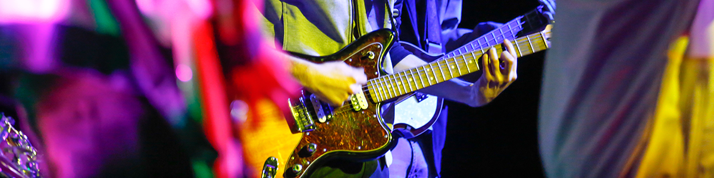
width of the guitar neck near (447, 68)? 6.0 cm
